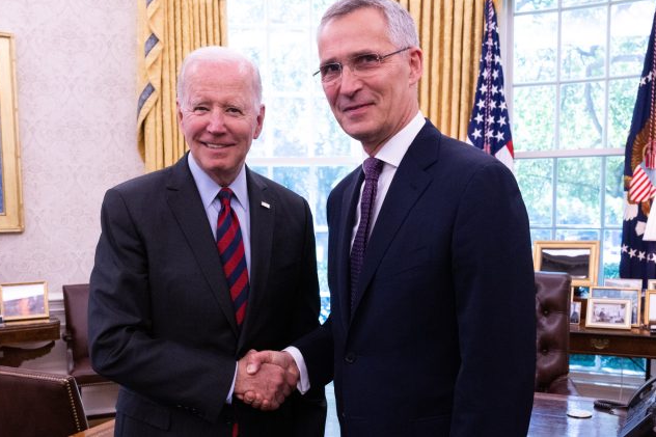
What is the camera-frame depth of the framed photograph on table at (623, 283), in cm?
403.7
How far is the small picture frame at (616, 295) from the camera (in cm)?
395.1
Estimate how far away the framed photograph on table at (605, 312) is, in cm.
389.1
